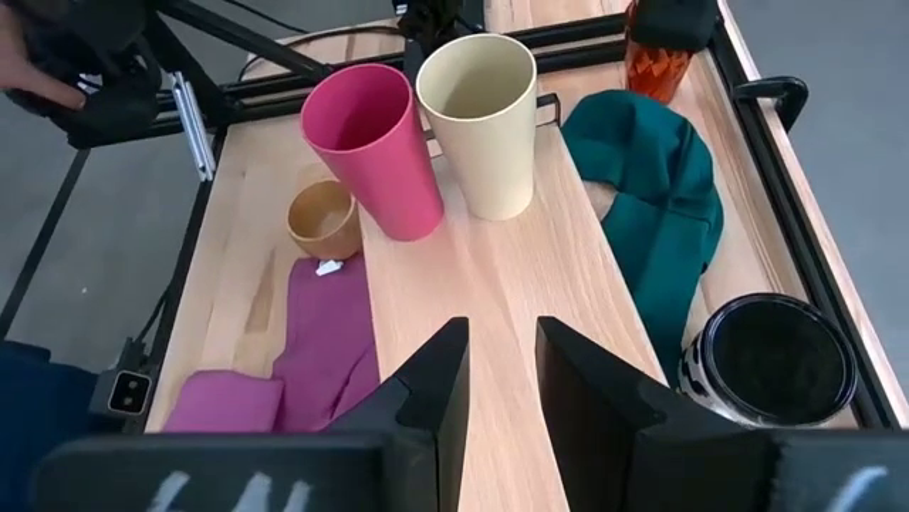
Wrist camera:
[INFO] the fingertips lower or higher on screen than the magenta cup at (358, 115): lower
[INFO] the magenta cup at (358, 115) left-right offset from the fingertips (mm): 89 to the left
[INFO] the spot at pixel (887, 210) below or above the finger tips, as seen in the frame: above
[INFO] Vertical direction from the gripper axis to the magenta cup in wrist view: up
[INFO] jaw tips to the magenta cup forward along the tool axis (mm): 258
